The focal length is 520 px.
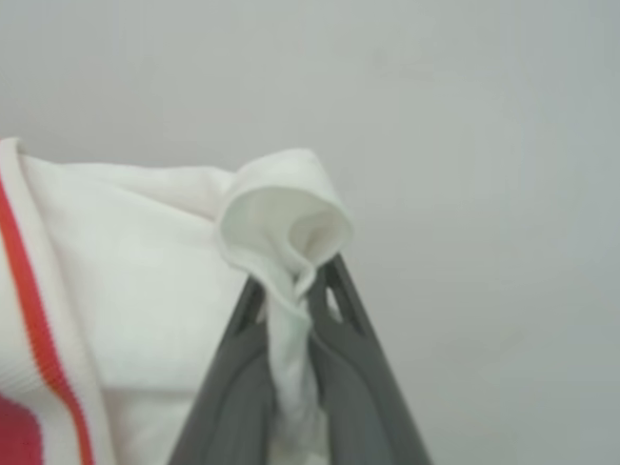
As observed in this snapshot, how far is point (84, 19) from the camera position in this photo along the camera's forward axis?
1.034 feet

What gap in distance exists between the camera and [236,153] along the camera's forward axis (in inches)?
13.64

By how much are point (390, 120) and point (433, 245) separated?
9.3cm

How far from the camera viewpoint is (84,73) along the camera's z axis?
1.075ft

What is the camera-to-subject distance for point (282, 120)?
0.339 meters

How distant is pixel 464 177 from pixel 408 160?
0.127 ft

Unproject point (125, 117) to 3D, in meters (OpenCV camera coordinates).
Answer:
(-0.124, -0.077, 0.338)

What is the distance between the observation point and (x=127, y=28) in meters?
0.318

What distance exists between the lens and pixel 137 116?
1.111ft

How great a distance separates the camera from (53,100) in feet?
1.094

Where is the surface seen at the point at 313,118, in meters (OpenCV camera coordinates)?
(0.002, -0.076, 0.339)

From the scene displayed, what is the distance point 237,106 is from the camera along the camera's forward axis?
336 mm

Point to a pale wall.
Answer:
(572, 64)
